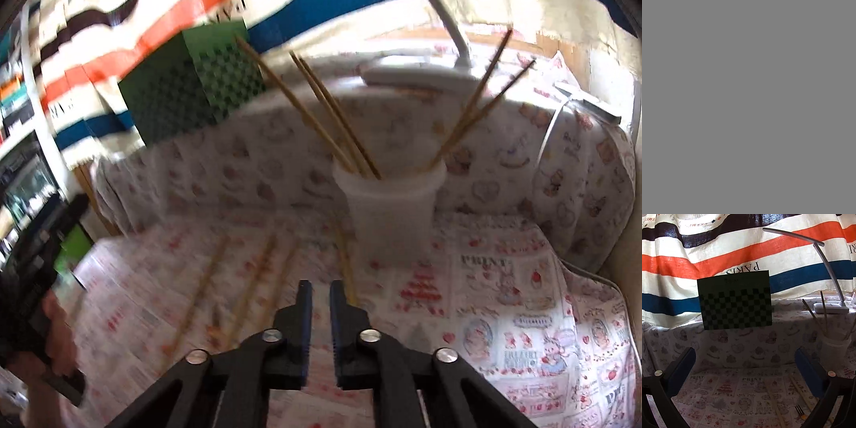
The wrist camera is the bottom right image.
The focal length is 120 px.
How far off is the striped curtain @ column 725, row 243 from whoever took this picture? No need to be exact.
30 cm.
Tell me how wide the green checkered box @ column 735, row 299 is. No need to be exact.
17 cm.
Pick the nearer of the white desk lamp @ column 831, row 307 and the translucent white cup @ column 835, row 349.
The translucent white cup.
